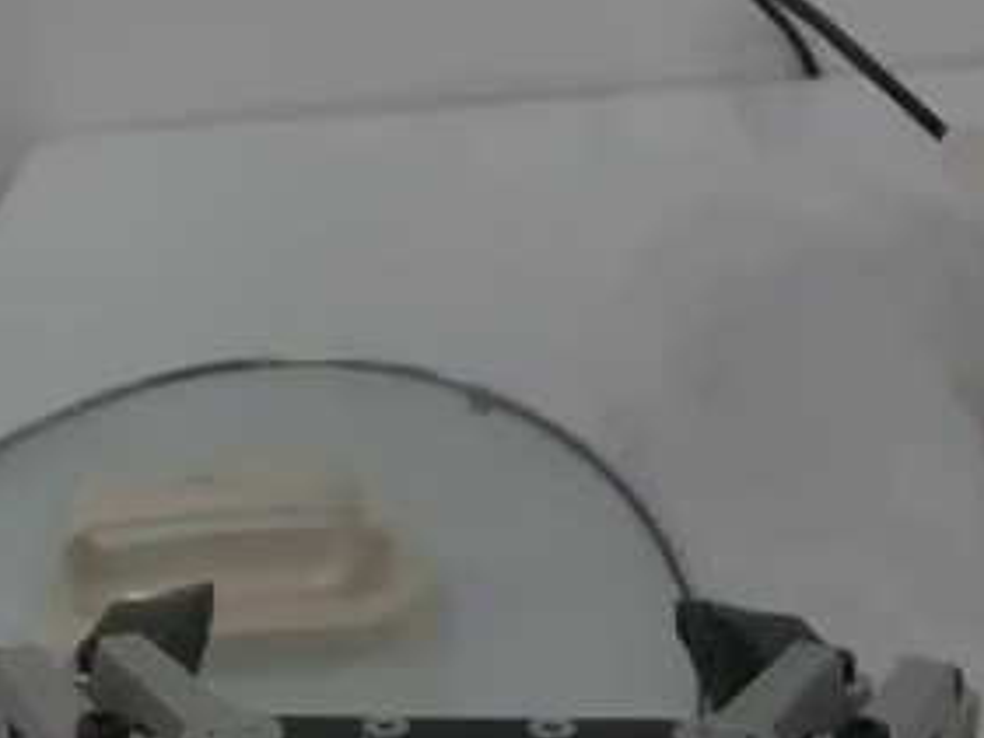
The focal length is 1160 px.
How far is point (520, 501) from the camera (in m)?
0.40
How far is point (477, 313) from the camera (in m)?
0.50
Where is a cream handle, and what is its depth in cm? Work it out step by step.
Location: (243, 564)
Opposite edges: (58, 563), (411, 543)
Span in the image = sqrt((411 - 58)**2 + (563 - 543)**2) = 354 px
Actual span ~ 10.4 cm
Depth = focal length * actual span / span in the image = 1160 * 10.4 / 354 = 34.1 cm
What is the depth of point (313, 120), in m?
0.66
